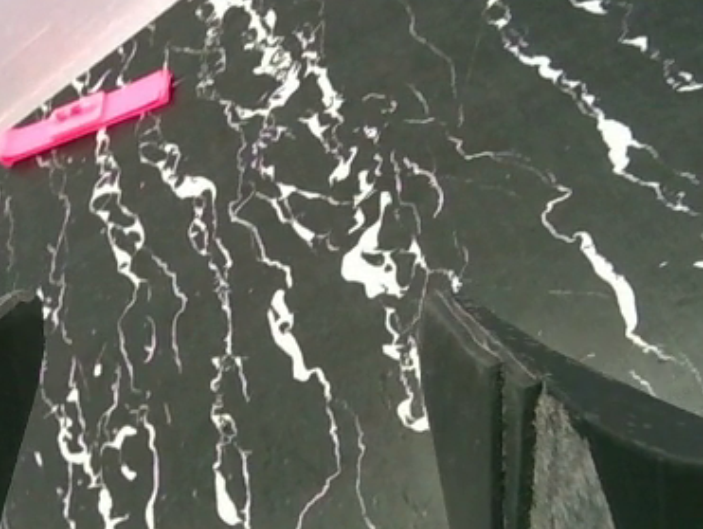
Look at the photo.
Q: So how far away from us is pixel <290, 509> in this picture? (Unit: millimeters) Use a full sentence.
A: Pixel <290, 509> lies at roughly 335 mm from the camera.
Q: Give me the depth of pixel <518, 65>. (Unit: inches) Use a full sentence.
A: The camera is separated from pixel <518, 65> by 14.9 in.
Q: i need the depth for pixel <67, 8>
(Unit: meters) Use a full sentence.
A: In this image, the depth of pixel <67, 8> is roughly 0.535 m.
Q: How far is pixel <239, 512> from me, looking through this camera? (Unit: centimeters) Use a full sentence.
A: Pixel <239, 512> has a depth from the camera of 34.6 cm.
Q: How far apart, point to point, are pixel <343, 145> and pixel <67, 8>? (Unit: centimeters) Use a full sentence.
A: The distance of pixel <343, 145> from pixel <67, 8> is about 27.7 cm.
